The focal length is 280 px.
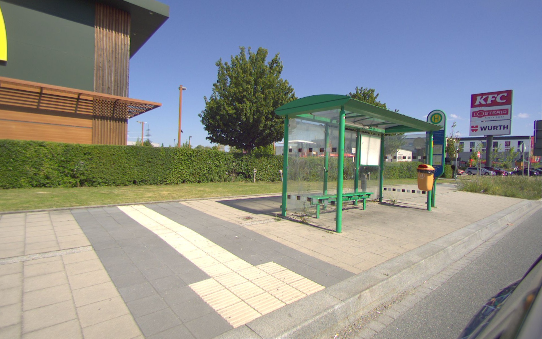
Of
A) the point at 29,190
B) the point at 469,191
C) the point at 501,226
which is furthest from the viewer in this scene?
the point at 469,191

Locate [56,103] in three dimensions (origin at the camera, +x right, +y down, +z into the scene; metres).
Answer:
(-10.22, -2.93, 13.57)

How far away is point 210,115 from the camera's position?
44.1ft

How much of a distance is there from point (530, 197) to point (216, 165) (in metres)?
14.4

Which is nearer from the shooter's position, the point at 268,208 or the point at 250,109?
the point at 268,208

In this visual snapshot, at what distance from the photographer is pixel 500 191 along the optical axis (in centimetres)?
1377

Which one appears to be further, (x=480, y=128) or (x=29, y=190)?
(x=480, y=128)

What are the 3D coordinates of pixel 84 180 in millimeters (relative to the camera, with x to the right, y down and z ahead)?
(-6452, 476, 9881)

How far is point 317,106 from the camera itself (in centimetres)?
559

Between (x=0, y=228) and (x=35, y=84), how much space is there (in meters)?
10.8

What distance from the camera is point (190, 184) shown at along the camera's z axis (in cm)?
1120

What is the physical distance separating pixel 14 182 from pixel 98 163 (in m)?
2.19

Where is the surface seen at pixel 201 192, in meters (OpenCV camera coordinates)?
(-2.14, 0.81, 9.15)

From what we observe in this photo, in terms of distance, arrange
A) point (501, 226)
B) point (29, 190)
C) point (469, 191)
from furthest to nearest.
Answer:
point (469, 191) > point (29, 190) > point (501, 226)

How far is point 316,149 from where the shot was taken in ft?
18.8

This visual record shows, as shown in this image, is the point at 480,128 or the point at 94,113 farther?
the point at 480,128

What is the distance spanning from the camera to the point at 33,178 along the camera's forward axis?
8.47m

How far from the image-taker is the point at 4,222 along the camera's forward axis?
191 inches

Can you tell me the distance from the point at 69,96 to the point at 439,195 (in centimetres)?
1775

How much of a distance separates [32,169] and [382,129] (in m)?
10.9

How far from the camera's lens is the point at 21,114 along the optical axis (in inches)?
503

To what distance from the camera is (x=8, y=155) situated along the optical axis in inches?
318

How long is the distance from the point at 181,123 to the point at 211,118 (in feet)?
20.6
